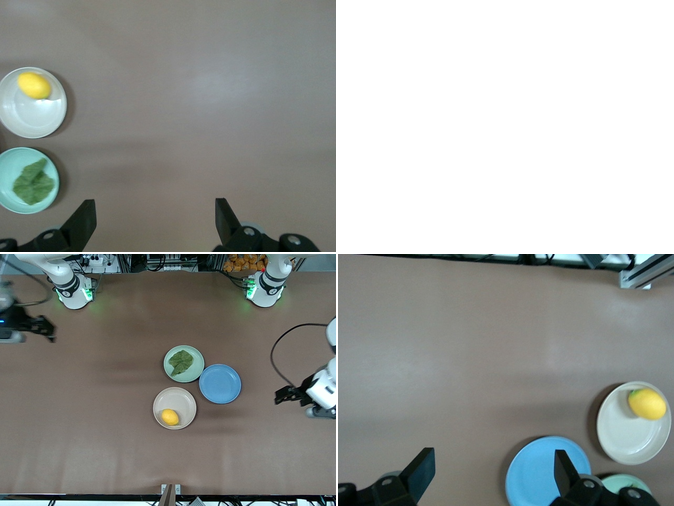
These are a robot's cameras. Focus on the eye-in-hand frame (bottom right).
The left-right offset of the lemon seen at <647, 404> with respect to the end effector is 12.4 inches to the right.
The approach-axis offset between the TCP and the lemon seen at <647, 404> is 11.0 inches.
